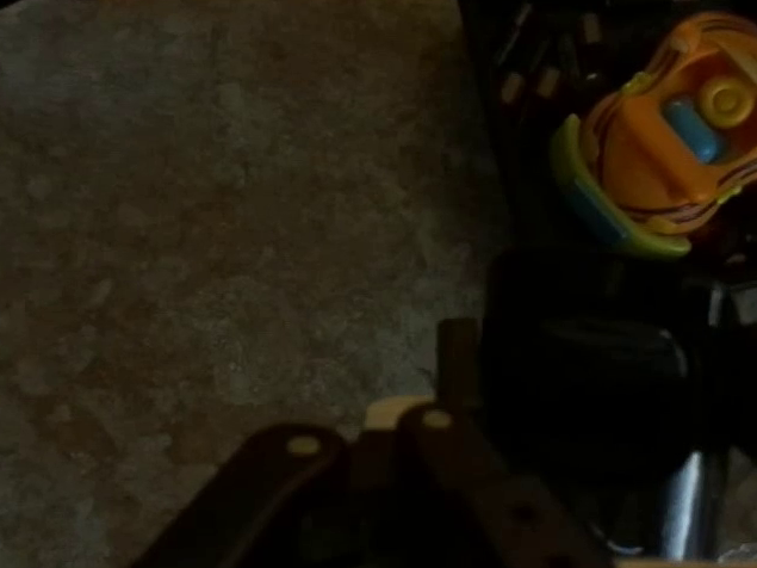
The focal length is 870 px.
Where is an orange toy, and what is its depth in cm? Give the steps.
Position in the image: (701, 128)
Endpoints: (634, 78), (731, 196)
Apparent size = sqrt((731 - 634)^2 + (196 - 78)^2) = 153 px
True size: about 5.9 cm
Distance = focal length * true size / apparent size = 870 * 5.9 / 153 = 33.5 cm
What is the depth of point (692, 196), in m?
0.33
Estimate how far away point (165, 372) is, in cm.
34.3
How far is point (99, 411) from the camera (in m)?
0.34
